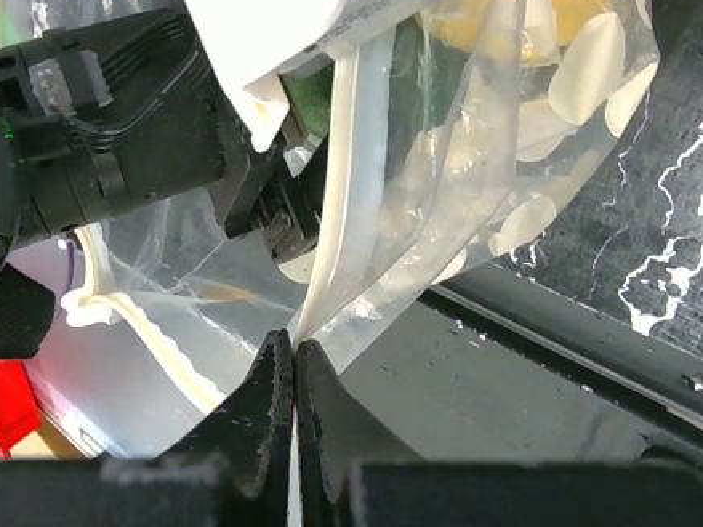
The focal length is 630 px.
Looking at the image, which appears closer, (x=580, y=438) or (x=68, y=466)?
(x=68, y=466)

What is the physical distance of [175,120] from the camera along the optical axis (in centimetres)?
17.2

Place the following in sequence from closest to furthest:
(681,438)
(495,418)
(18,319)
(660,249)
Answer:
(18,319), (660,249), (681,438), (495,418)

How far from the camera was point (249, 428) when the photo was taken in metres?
0.089

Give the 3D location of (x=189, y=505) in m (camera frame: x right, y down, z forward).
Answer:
(-0.009, 0.013, 0.033)

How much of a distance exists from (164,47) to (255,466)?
0.138 meters

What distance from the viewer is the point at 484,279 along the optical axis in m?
0.333

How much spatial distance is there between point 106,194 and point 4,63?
42mm

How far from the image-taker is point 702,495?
35 millimetres

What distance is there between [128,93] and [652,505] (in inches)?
6.58

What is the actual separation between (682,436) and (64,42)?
12.01 inches

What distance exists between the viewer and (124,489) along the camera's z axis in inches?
1.29

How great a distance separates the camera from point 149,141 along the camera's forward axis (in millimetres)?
172

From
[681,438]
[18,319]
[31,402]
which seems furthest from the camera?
[31,402]

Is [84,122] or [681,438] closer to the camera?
[84,122]

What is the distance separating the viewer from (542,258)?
1.003 ft

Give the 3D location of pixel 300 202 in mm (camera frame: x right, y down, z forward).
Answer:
(-16, -19, 194)

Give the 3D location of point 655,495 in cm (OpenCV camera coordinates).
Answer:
(1.6, 1.2, 3.4)

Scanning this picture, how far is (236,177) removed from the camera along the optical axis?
0.185 meters

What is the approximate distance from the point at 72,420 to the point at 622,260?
0.818 m

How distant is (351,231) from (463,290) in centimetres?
22.3

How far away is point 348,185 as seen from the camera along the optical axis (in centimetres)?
13.2

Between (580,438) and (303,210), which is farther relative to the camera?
(580,438)
